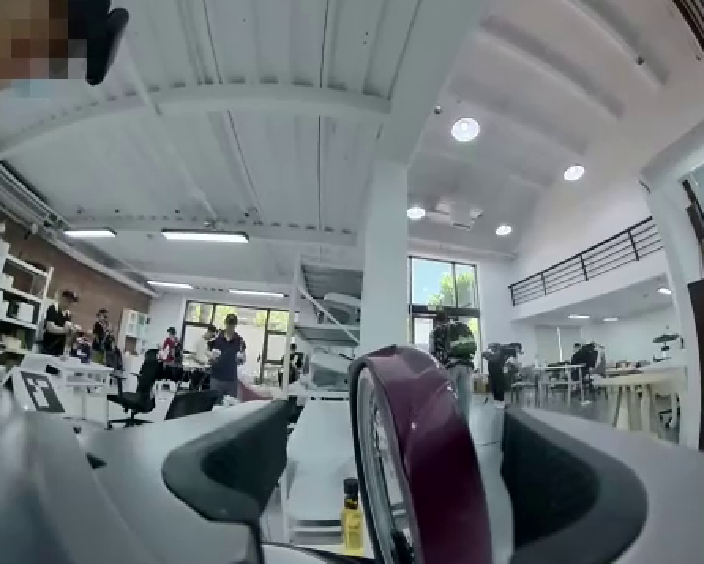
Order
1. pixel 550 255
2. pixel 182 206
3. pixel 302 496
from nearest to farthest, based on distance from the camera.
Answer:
1. pixel 302 496
2. pixel 182 206
3. pixel 550 255

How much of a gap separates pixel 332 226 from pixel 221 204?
1440 mm

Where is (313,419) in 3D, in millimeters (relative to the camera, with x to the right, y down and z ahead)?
(-436, 1410, 2285)

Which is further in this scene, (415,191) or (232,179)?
(415,191)

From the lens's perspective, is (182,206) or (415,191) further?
(415,191)

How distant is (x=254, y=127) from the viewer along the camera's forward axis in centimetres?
177.0

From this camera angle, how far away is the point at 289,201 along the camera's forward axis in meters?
2.736

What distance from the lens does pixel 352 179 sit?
2.319m

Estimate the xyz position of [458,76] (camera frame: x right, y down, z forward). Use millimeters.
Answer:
(1917, -4103, 3568)

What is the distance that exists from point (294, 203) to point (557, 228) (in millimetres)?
7205

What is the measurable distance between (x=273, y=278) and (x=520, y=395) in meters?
6.019

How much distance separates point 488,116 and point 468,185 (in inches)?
84.33

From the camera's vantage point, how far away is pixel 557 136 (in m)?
4.081

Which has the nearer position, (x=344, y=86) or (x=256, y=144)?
(x=344, y=86)

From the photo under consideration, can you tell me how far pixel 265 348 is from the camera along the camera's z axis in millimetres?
6378

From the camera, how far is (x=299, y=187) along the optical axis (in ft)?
8.189

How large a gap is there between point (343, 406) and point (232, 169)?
3.023 metres

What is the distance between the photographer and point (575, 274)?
15.583 feet

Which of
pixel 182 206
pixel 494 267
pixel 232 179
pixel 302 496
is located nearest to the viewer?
pixel 302 496

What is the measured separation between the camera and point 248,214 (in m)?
3.032

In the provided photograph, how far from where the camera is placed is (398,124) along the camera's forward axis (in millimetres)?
1408

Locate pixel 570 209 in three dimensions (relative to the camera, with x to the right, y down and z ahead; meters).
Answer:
(6.067, -2.161, 4.909)

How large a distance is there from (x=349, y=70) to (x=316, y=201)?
1532 mm
